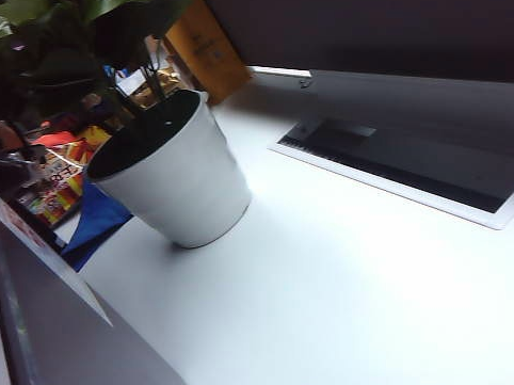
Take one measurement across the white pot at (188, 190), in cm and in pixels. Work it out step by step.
Physical size ≈ 12.9 cm
Opposite edges: (131, 211), (227, 145)
Size in the image = √((227 − 131)² + (211 − 145)²) = 116 px
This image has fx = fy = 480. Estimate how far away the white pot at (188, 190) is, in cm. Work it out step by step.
Distance = focal length × physical size / size in the image = 480 × 12.9 / 116 = 53.4 cm
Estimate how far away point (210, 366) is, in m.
0.433
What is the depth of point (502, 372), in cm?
31.0
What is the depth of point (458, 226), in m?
0.418
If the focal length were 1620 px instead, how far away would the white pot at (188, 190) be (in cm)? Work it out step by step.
Distance = focal length × physical size / size in the image = 1620 × 12.9 / 116 = 180.2 cm
